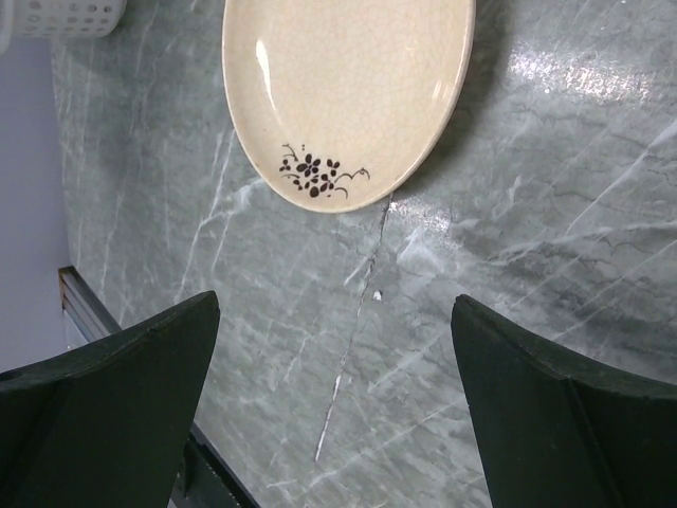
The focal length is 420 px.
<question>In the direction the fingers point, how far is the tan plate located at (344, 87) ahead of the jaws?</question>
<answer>It's 10.9 cm.</answer>
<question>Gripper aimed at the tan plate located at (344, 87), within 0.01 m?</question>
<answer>no</answer>
